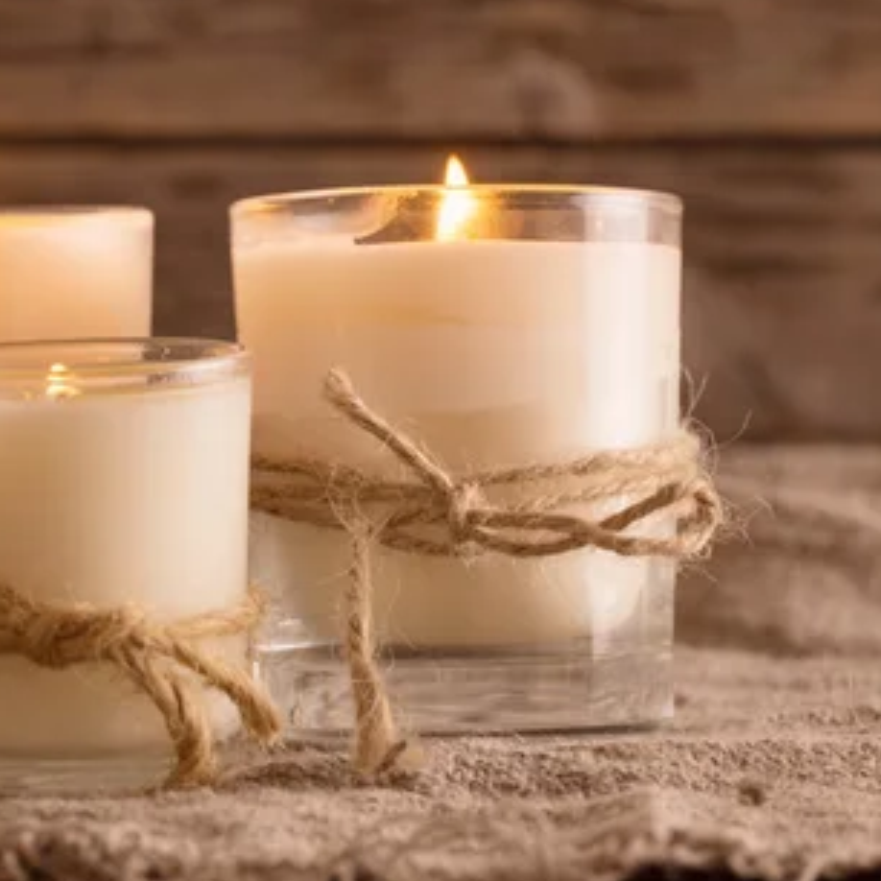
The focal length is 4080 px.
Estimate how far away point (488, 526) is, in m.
0.668
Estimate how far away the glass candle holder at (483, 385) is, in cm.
67.4
